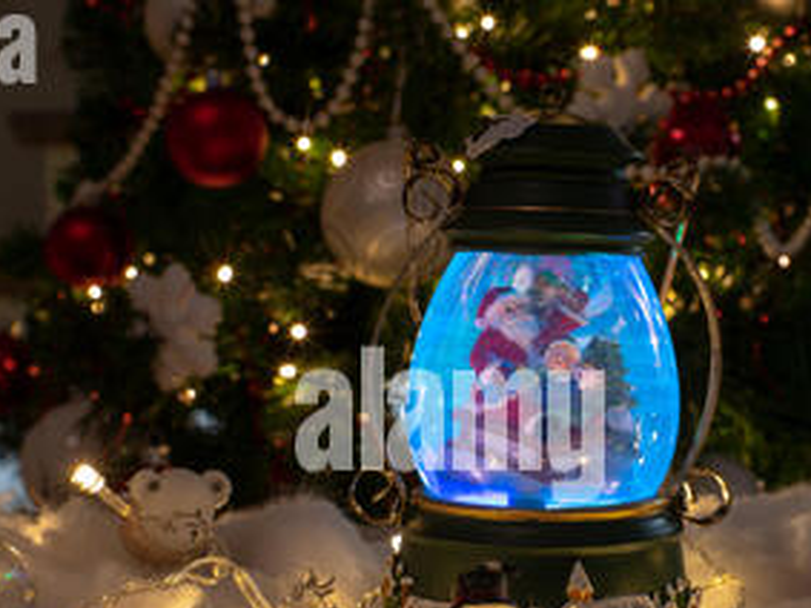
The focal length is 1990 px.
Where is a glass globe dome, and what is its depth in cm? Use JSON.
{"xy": [543, 382], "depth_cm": 95.1}
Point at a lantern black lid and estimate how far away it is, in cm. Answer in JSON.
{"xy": [554, 193], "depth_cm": 95.6}
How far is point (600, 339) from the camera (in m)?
0.963
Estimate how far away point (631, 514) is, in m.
0.969
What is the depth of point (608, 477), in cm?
96.9
